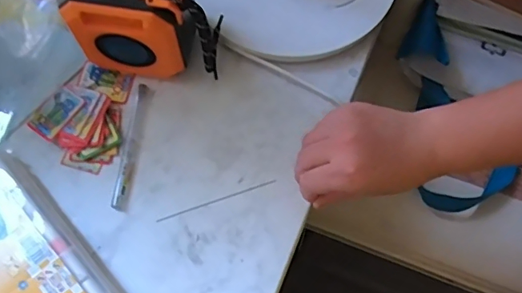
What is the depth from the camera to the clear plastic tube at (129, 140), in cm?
44.8
